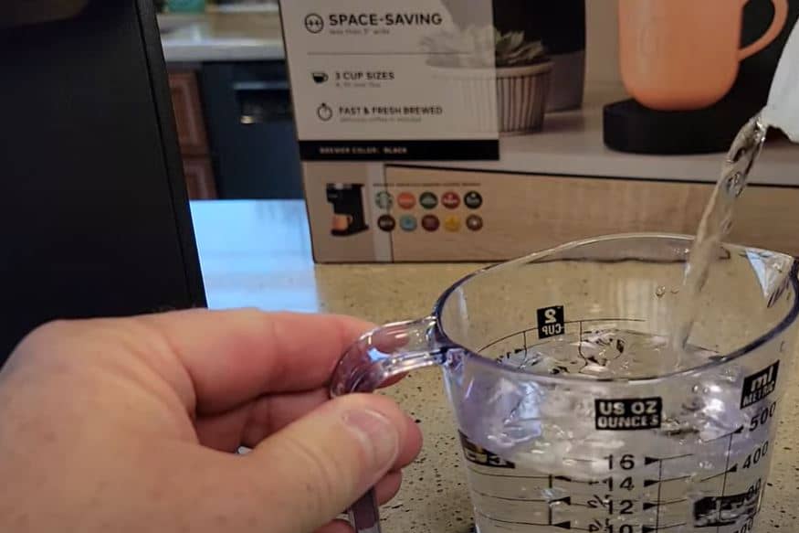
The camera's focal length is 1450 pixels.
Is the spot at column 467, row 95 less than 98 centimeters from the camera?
nope

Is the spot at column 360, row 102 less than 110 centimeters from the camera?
nope

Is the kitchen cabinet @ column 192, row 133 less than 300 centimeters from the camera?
nope

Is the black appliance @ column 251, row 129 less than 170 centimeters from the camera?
nope

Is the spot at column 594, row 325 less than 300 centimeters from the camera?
yep

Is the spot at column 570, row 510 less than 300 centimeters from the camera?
yep

